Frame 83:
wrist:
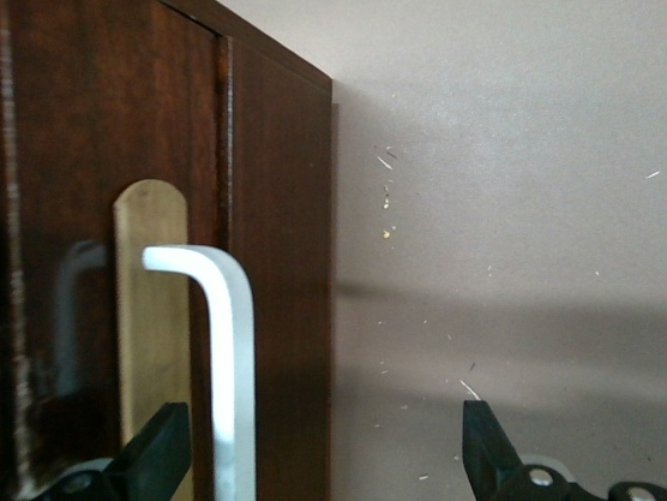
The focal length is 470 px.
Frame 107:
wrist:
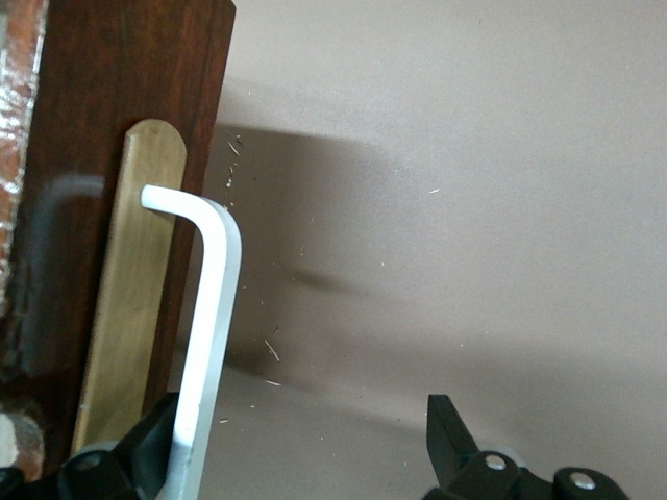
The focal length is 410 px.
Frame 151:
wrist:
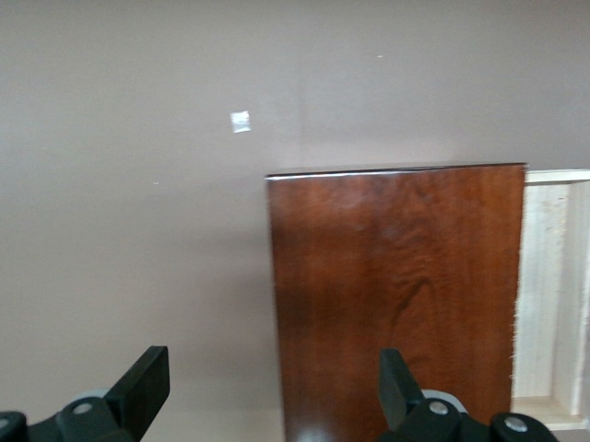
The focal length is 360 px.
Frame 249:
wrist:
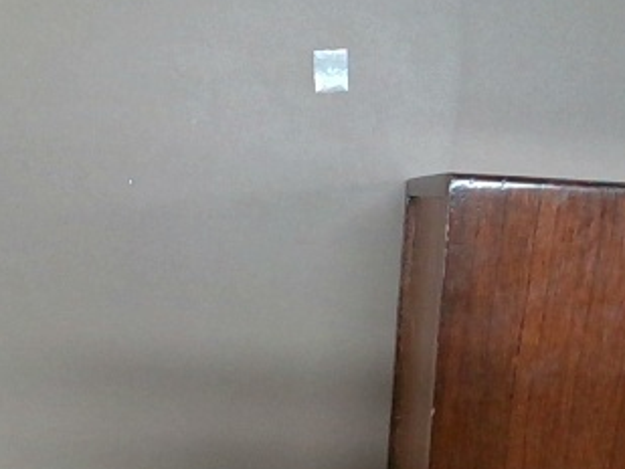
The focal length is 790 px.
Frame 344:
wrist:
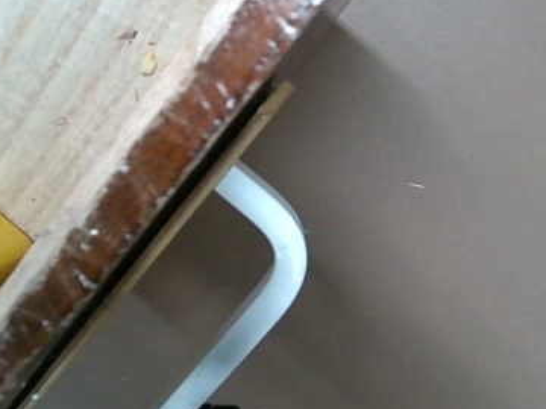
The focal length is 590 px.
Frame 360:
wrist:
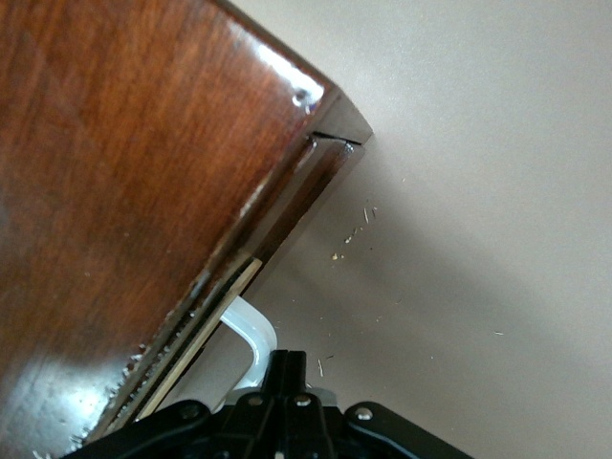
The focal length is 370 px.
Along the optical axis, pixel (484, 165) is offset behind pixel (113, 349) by sixteen centimetres.
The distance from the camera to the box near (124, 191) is nine centimetres.
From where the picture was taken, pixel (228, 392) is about thirty-five centimetres away.
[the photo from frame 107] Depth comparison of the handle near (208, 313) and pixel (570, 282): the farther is pixel (570, 282).
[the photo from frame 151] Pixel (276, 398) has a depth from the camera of sixty-three centimetres.
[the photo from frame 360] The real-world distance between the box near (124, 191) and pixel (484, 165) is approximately twenty-five centimetres.
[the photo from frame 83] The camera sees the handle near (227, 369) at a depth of fourteen centimetres.
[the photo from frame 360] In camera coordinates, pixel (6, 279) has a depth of eleven centimetres.
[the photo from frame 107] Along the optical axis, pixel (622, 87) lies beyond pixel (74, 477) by thirteen centimetres.
